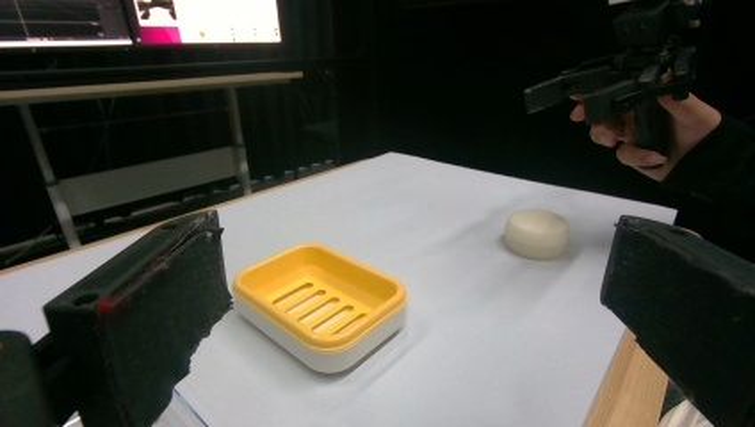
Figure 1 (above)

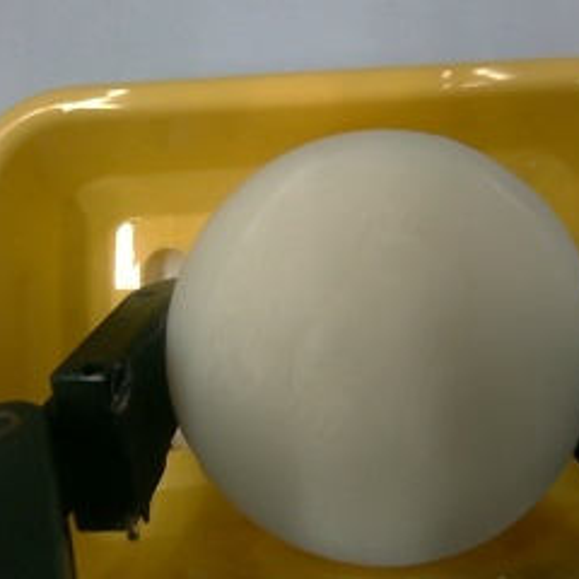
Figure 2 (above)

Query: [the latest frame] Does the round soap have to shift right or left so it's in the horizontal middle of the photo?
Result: left
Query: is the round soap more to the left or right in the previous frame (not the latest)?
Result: right
